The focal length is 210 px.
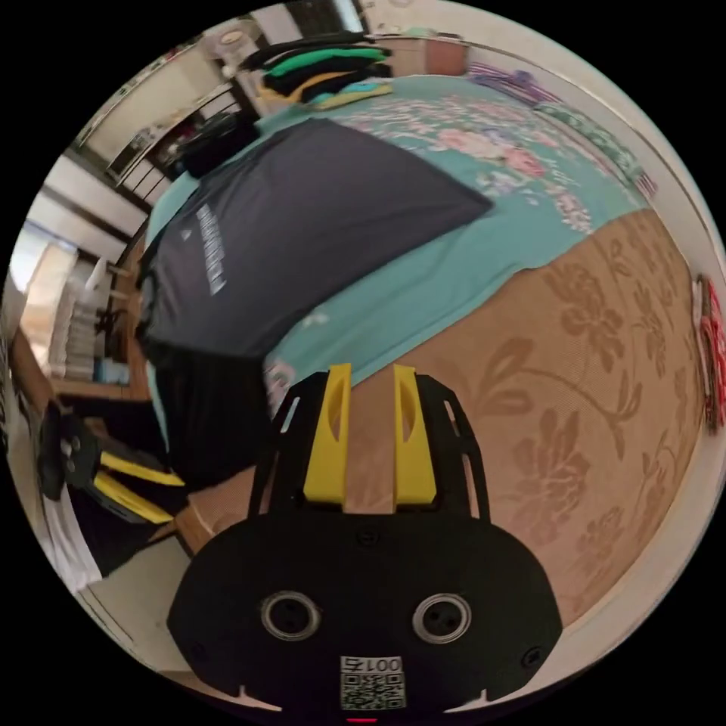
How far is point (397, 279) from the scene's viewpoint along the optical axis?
11.74 inches

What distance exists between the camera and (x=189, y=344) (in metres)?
0.327

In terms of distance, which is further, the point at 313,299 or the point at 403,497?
the point at 313,299

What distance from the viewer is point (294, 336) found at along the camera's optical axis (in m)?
0.309

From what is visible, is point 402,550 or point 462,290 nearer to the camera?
point 402,550

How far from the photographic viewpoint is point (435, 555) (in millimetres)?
39

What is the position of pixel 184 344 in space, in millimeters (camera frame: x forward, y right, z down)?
(329, -355, -54)

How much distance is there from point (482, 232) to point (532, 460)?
372mm

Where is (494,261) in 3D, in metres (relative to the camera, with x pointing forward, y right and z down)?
(0.281, 0.210, -0.179)

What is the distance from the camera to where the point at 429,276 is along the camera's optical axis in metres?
0.292

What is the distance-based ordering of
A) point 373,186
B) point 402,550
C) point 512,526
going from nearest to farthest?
point 402,550 → point 512,526 → point 373,186

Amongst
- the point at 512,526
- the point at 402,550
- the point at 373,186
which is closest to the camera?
the point at 402,550

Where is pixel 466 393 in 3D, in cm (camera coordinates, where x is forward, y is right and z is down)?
(27.0, 13.8, 3.0)

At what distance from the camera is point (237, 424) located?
298 millimetres

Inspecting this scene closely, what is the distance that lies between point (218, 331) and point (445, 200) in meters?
0.467

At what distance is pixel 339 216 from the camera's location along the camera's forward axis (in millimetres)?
321

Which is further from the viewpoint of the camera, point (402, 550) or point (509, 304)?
point (509, 304)

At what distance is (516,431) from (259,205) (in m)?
0.648

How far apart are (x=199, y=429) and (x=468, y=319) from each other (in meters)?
0.476

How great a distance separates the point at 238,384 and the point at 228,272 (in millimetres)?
226

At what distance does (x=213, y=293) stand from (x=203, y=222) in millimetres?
277

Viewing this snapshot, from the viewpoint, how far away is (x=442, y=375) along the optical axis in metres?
0.277

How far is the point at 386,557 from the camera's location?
0.130ft
